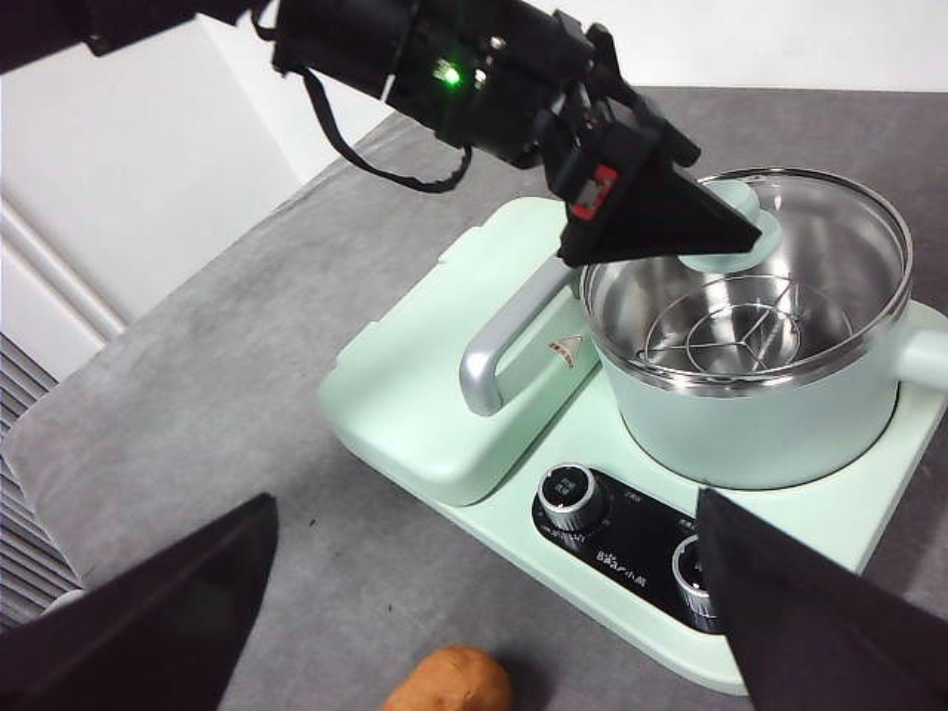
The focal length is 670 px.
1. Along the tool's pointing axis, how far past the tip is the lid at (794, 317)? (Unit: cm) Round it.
25
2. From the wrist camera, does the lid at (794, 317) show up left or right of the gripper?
right
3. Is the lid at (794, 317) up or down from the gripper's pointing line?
down
